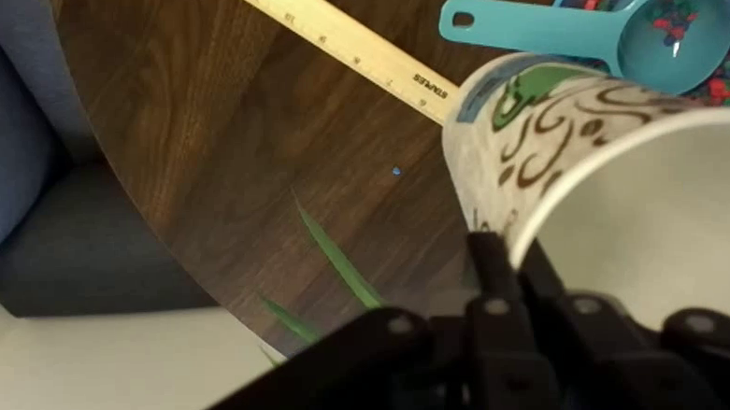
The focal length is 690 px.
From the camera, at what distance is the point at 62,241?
1536 millimetres

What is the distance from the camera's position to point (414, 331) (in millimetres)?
118

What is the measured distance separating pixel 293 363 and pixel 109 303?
5.314 ft

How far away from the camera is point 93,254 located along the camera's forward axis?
1507mm

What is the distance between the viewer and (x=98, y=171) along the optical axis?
1555mm

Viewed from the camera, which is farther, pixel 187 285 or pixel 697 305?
pixel 187 285

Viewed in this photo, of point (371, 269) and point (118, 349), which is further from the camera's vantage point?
point (118, 349)

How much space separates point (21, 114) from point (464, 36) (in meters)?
1.39

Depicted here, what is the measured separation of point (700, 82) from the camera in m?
0.36

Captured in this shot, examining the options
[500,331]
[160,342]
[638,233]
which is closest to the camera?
[500,331]

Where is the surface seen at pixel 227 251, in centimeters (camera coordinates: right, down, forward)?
(-12.3, 4.2, 61.5)

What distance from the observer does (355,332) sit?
4.62 inches

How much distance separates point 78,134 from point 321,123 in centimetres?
117.9

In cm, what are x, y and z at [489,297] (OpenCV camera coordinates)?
(2.3, 1.8, 12.9)

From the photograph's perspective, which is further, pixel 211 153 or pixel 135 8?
pixel 211 153

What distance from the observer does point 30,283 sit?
5.413ft

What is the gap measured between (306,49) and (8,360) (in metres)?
1.66

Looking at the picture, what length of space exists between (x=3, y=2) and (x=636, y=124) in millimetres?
1425

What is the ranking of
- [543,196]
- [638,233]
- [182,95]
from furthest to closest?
[182,95]
[638,233]
[543,196]

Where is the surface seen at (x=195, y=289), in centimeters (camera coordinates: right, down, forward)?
(-36.5, 18.2, 148.6)

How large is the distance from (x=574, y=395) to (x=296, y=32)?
374 mm

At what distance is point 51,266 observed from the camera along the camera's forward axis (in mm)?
1573

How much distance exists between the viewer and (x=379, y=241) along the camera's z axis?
0.55 metres
